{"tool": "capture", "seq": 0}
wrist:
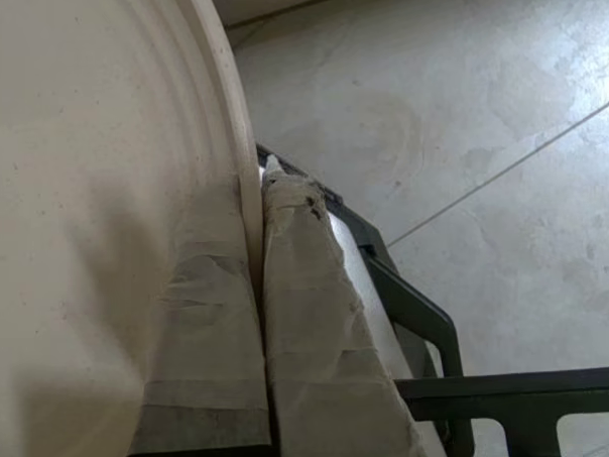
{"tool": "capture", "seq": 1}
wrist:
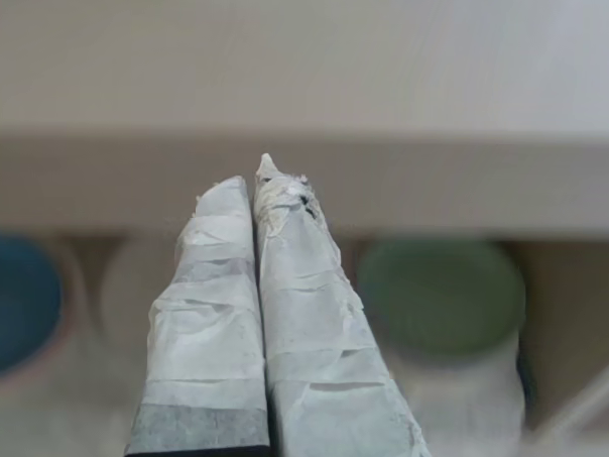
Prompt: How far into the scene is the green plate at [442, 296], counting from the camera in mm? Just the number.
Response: 835

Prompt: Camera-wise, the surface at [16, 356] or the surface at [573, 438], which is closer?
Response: surface at [16, 356]

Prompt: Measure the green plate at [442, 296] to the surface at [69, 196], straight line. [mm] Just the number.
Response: 555

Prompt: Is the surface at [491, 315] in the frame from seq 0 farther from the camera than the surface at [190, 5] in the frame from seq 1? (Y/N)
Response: Y

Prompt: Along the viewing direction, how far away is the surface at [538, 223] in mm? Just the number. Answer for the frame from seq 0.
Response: 819

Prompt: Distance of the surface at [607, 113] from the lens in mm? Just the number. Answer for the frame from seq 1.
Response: 424

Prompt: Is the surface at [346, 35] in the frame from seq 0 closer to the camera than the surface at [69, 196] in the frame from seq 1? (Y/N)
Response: N

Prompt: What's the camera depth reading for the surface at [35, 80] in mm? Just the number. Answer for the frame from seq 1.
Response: 362

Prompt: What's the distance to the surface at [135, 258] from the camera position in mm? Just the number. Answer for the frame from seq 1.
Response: 811

